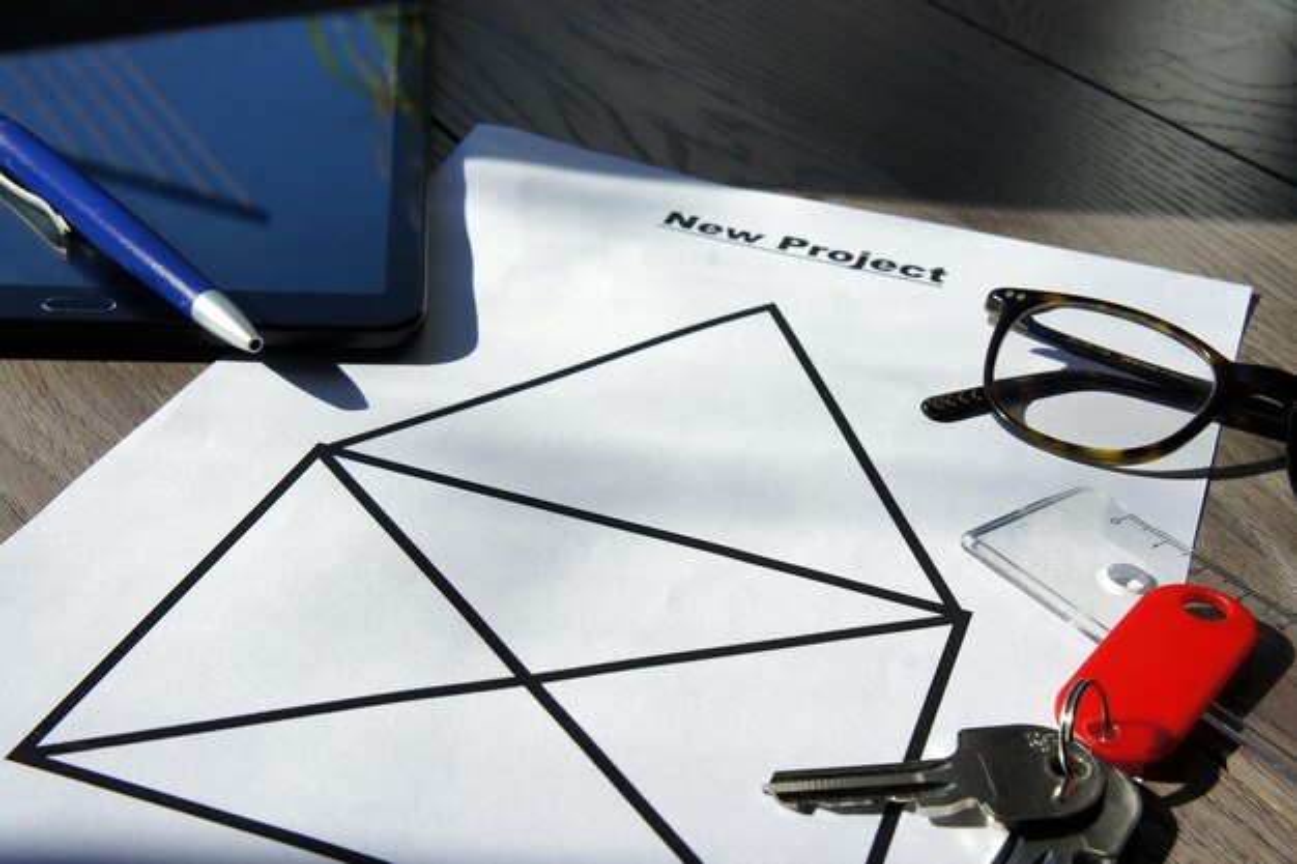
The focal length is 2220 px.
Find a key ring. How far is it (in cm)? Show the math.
Pixel: (1072, 715)
Edges: (1059, 765), (1092, 678)
Apparent size = √((1092 − 1059)² + (765 − 678)²) = 93 px
Real size ≈ 1.5 cm
Depth = focal length × real size / apparent size = 2220 × 1.5 / 93 = 35.8 cm
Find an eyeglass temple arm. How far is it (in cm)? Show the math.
Pixel: (1068, 378)
Edges: (920, 405), (1208, 382)
Apparent size = √((1208 − 920)² + (405 − 382)²) = 289 px
Real size ≈ 5.9 cm
Depth = focal length × real size / apparent size = 2220 × 5.9 / 289 = 45.3 cm
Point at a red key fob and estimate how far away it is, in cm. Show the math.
Pixel: (1159, 672)
Edges: (1090, 749), (1227, 597)
Apparent size = √((1227 − 1090)² + (749 − 597)²) = 205 px
Real size ≈ 3.4 cm
Depth = focal length × real size / apparent size = 2220 × 3.4 / 205 = 36.8 cm
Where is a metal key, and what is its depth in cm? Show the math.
Pixel: (964, 780)
Edges: (765, 788), (1101, 775)
Apparent size = √((1101 − 765)² + (788 − 775)²) = 336 px
Real size ≈ 5.3 cm
Depth = focal length × real size / apparent size = 2220 × 5.3 / 336 = 35.0 cm
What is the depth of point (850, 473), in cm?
42.1
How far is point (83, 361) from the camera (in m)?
0.43
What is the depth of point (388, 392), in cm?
43.2
